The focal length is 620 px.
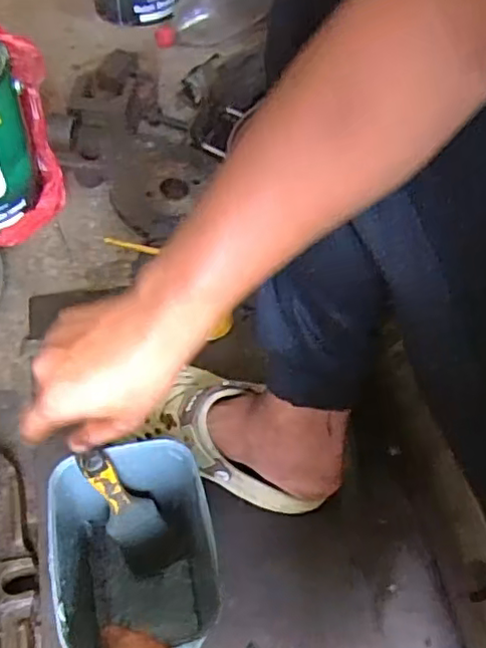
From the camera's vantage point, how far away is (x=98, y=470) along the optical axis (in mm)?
479

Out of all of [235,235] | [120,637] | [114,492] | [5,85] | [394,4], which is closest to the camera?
[394,4]

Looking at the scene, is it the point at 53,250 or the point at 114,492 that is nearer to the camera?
the point at 114,492

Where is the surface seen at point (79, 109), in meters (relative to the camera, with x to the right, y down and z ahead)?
(-0.244, -0.309, 0.926)

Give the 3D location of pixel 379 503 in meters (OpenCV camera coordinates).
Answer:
(0.139, 0.191, 0.642)

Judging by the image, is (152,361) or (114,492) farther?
(114,492)

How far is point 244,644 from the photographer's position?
559mm

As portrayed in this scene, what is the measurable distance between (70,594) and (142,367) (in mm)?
210

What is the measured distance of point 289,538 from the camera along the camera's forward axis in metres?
0.62

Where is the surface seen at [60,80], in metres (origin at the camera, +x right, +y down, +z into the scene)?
(-0.343, -0.442, 1.172)

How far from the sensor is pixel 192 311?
35.5cm

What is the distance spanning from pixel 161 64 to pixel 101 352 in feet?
2.96

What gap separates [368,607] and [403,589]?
1.57 inches

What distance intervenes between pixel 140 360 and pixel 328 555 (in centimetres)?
35.9

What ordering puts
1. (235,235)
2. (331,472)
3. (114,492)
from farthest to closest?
(331,472)
(114,492)
(235,235)

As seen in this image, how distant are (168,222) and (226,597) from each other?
1.653 ft

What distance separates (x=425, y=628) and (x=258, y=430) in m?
0.25

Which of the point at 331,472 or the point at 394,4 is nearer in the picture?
the point at 394,4

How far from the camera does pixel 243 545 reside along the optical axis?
1.993ft

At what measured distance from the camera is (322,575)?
1.983ft

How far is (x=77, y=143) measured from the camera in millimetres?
909

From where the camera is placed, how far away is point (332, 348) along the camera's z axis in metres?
0.51

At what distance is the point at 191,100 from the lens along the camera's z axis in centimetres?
109.1
